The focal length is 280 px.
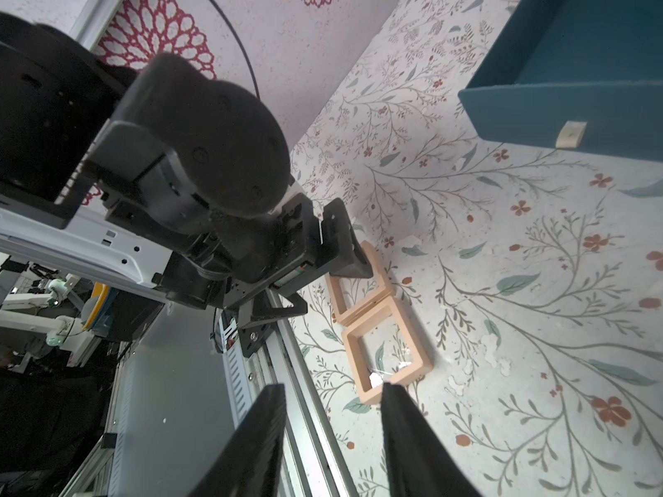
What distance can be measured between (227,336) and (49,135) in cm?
39.2

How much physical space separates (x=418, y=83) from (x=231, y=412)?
0.524 meters

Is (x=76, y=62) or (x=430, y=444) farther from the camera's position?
(x=76, y=62)

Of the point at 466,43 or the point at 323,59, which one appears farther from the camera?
the point at 323,59

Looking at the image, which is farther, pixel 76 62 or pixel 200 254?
pixel 200 254

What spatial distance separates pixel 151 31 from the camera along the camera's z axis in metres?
0.502

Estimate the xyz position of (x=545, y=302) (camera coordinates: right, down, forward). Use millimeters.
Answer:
(162, 38, 211)

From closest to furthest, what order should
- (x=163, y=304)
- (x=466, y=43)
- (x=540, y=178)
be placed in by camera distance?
(x=540, y=178) < (x=466, y=43) < (x=163, y=304)

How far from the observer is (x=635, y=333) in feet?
0.573

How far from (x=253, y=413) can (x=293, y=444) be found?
0.919ft

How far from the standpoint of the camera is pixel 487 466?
0.643 feet

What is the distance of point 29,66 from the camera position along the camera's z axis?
12.5 cm

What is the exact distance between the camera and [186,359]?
0.551 meters

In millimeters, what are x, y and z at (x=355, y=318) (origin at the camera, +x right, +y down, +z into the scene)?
(27, 72, 310)

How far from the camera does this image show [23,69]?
0.123 m

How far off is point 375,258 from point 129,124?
26.1cm

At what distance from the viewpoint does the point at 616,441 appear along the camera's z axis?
16.4 centimetres

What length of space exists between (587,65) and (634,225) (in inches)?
6.43

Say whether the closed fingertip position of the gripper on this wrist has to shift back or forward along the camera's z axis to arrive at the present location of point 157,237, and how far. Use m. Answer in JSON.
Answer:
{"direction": "forward", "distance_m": 0.075}

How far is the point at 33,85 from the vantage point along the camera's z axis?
4.97 inches

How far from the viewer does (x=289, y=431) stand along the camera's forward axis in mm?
319

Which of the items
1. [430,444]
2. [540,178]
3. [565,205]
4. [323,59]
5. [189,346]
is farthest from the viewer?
[323,59]

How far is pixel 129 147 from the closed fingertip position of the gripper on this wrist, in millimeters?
119

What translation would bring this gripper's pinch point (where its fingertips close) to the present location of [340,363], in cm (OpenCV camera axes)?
(0.9, 7.0, 21.5)

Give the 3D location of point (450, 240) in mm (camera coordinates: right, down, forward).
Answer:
(121, -8, 282)

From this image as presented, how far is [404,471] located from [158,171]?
134 mm

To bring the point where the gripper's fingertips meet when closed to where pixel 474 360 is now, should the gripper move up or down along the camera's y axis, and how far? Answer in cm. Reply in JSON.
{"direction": "down", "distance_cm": 3.6}
